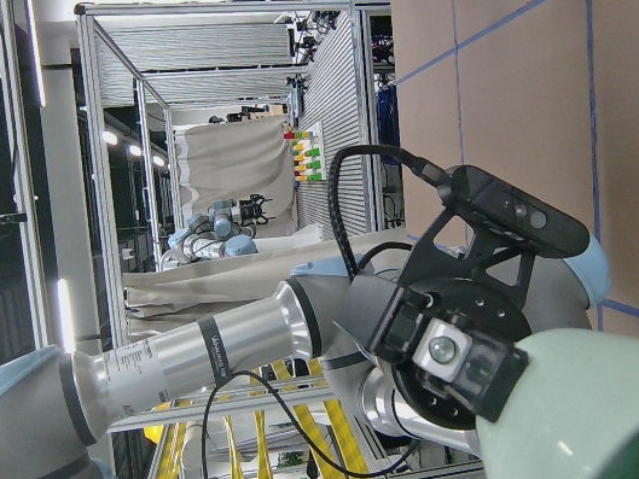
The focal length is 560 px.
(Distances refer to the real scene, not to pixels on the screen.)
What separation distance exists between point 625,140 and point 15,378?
2.252 feet

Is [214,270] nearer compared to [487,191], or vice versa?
[487,191]

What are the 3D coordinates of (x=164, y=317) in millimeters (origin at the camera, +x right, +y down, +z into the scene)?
(-517, 262, 1900)

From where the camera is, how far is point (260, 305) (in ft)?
1.980

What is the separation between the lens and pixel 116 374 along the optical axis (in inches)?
22.60

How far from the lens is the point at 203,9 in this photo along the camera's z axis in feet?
6.458

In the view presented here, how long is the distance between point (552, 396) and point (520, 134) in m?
0.734

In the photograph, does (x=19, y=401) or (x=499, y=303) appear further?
(x=19, y=401)

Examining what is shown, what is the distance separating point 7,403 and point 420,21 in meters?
1.052

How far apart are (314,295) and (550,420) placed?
1.335ft

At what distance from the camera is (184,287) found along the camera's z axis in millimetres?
1875

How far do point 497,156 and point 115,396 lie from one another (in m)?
0.687

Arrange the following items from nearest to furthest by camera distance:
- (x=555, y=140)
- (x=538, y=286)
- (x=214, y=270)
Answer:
(x=538, y=286) < (x=555, y=140) < (x=214, y=270)

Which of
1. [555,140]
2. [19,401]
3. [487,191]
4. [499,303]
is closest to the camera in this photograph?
[499,303]

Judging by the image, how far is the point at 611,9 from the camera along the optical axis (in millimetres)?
611

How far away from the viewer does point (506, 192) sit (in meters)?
0.310

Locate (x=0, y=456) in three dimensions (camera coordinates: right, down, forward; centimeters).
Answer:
(-29.5, 20.1, 53.2)

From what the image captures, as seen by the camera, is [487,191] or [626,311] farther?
[626,311]

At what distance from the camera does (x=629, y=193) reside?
621 millimetres

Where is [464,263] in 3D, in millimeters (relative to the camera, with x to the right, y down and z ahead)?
(84, 14, 322)

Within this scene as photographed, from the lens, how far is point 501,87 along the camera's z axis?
883mm

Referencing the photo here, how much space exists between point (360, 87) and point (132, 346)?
1.664 metres

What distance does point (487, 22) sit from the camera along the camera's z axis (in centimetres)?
90.7
